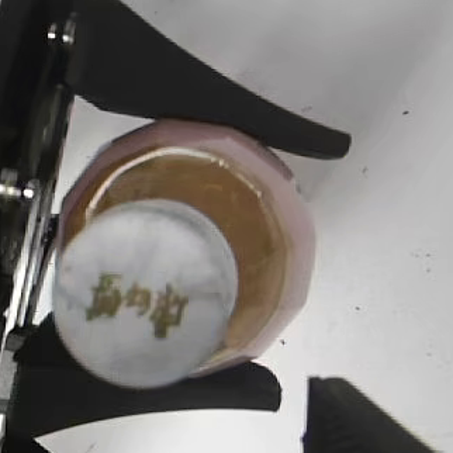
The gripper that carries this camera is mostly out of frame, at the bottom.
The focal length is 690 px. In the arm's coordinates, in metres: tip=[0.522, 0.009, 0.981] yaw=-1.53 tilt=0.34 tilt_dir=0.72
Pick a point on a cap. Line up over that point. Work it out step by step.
Cap: at (144, 296)
Where the gripper would land: (176, 366)
Offset right in the picture ~ 0.003 m
Offset up in the picture ~ 0.027 m
Picture right, in the arm's axes = (cos(yaw), sin(yaw)) = (cos(-1.53), sin(-1.53)) = (0.041, -0.999)
Picture up, in the arm's axes = (-sin(yaw), cos(yaw)) = (0.999, 0.041)
Move = offset right * picture right + offset up * picture up = 0.003 * (0.041, -0.999) + 0.027 * (0.999, 0.041) = (0.027, -0.002) m
Goal = tip + move = (0.522, 0.009) + (0.027, -0.002) = (0.549, 0.007) m
Distance to move = sqrt(0.027**2 + (-0.002)**2) = 0.027 m
Lined up already (within 0.02 m)? 0.027 >= 0.02, so no
